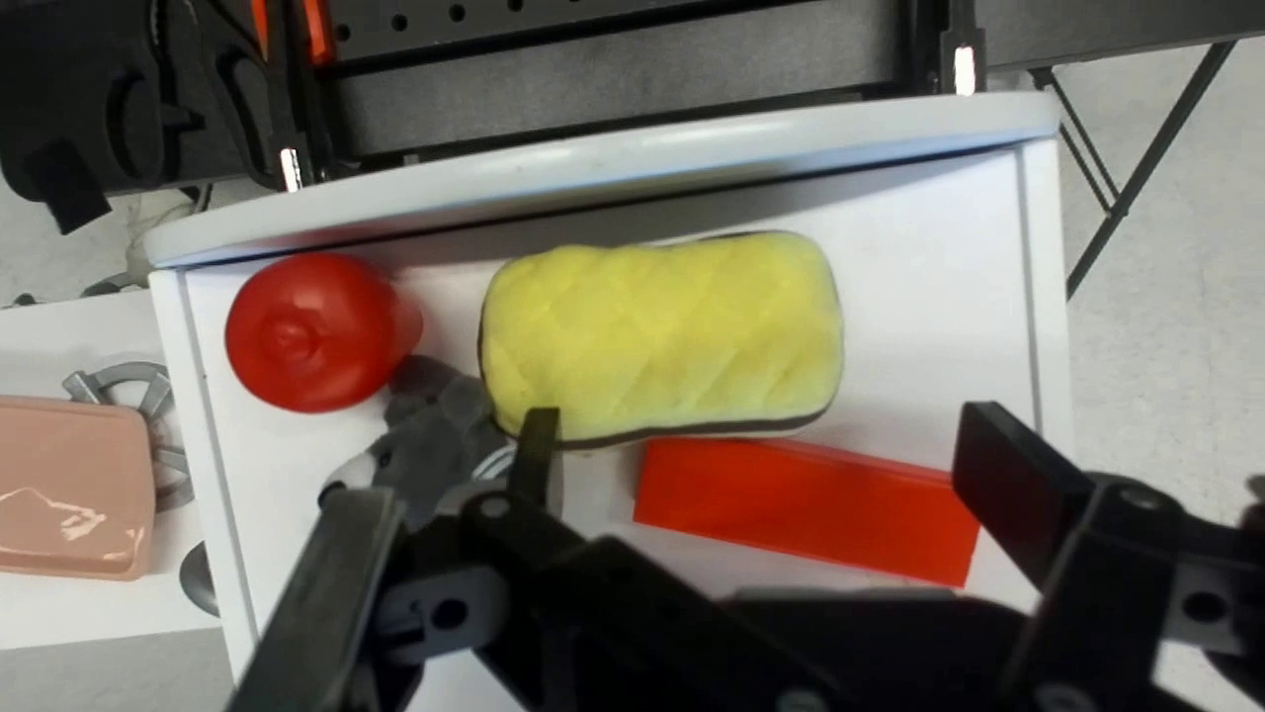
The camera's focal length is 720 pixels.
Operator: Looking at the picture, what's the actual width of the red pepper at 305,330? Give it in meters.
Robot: Around 0.041 meters.
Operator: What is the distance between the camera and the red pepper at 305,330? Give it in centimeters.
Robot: Around 16.7 centimeters.
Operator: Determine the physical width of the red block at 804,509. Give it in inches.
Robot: Around 1.2 inches.
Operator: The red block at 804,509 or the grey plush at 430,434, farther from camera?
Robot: The red block.
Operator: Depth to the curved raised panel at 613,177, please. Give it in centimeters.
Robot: Around 15.5 centimeters.
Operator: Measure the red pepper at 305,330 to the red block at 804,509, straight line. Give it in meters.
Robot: Around 0.134 meters.
